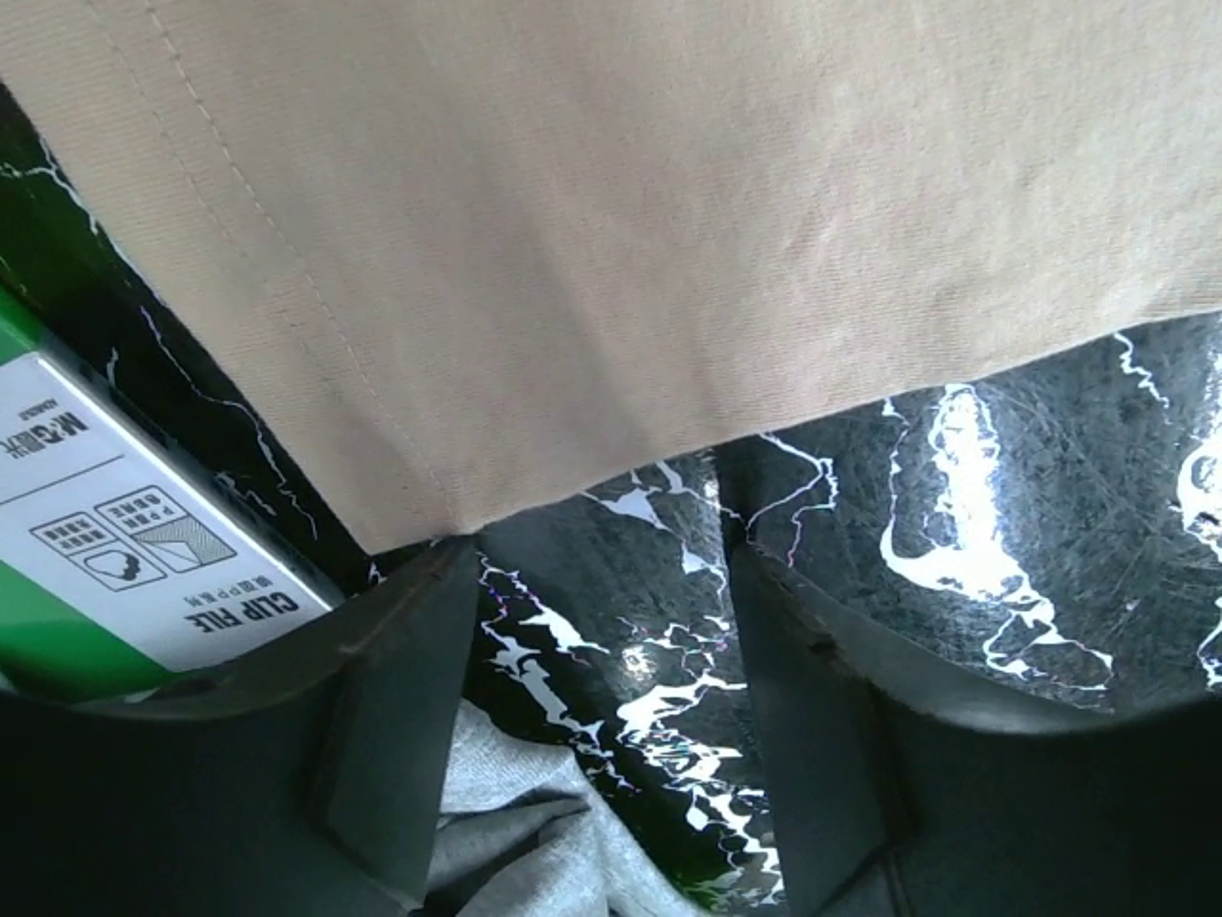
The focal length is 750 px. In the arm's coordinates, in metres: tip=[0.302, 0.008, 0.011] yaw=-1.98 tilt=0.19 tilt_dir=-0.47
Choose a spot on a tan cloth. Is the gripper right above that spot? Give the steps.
Tan cloth: at (510, 253)
Going straight down, the gripper lands at: (604, 552)
Gap right in the image ~ -0.013 m
Gap up in the image ~ 0.065 m
Image right, in the arm's axes = (cos(yaw), sin(yaw)) = (cos(-1.98), sin(-1.98)) = (-0.398, -0.917)
Image up, in the arm's axes = (-sin(yaw), cos(yaw)) = (0.917, -0.398)
Move = gap right * image right + gap up * image up = -0.013 * (-0.398, -0.917) + 0.065 * (0.917, -0.398) = (0.065, -0.014) m
Goal = tip + move = (0.302, 0.008) + (0.065, -0.014) = (0.367, -0.006) m
Length of the move = sqrt(0.065**2 + (-0.014)**2) = 0.066 m
Lined up (within 0.02 m)? 0.066 >= 0.02, so no
